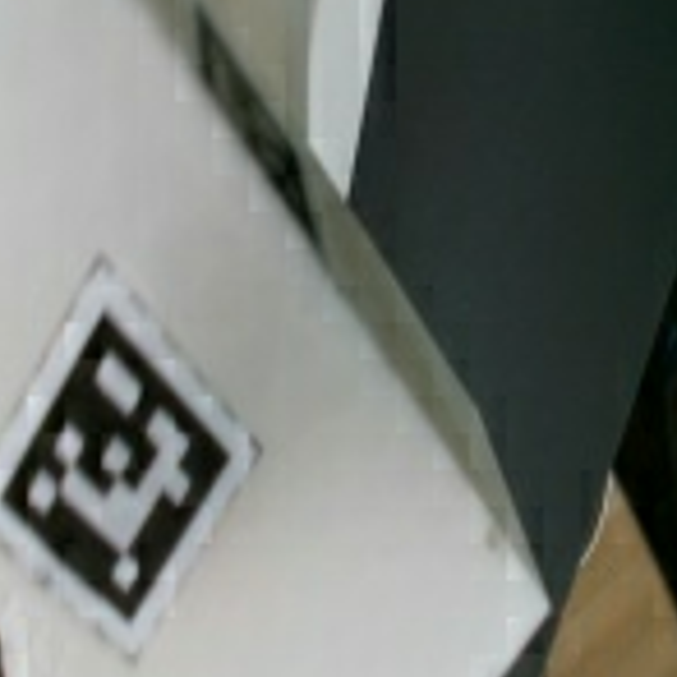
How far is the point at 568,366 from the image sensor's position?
319 mm

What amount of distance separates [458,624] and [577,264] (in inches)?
8.46

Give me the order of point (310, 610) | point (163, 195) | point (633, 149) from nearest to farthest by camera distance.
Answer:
point (163, 195) < point (310, 610) < point (633, 149)

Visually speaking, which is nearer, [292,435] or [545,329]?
[292,435]

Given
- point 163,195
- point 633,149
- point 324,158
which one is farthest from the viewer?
point 633,149

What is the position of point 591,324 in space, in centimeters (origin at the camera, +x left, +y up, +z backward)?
(-10.9, 0.3, -31.5)

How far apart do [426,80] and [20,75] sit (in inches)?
8.14

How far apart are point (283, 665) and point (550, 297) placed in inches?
8.95

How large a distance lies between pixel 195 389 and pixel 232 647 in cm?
2.4

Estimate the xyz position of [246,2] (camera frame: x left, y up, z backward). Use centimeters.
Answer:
(1.4, 2.8, -10.7)

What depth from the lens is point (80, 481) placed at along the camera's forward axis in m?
0.088

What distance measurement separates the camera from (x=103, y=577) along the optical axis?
92 millimetres

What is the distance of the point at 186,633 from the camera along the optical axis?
3.84 inches

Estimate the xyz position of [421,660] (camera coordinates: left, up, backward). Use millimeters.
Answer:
(-12, -27, -110)

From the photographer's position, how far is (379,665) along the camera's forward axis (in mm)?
108

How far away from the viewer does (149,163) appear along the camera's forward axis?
0.258 ft

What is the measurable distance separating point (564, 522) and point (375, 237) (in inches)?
5.28

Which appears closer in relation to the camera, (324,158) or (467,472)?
(467,472)

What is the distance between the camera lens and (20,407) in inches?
3.27

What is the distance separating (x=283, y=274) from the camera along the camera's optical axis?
0.283 ft

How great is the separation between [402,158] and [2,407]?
8.05 inches

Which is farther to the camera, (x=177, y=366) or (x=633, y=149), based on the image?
(x=633, y=149)

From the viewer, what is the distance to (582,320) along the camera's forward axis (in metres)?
0.313
